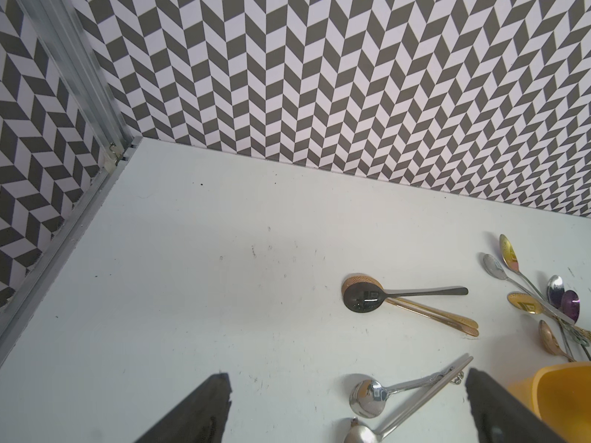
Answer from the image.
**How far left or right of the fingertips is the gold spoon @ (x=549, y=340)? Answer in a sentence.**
That's 33.2 cm to the right.

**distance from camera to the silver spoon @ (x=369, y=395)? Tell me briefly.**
About 27.9 cm from the camera.

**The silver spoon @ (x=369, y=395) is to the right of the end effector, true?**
Yes

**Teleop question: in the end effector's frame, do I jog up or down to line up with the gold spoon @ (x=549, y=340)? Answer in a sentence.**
For pointing at the gold spoon @ (x=549, y=340), the required vertical shift in the end effector's frame is down.

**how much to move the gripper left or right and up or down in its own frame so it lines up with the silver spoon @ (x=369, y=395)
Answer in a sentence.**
It's 4.1 cm to the right and 18.9 cm down.

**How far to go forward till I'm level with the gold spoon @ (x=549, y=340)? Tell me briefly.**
The gold spoon @ (x=549, y=340): 20.9 cm.

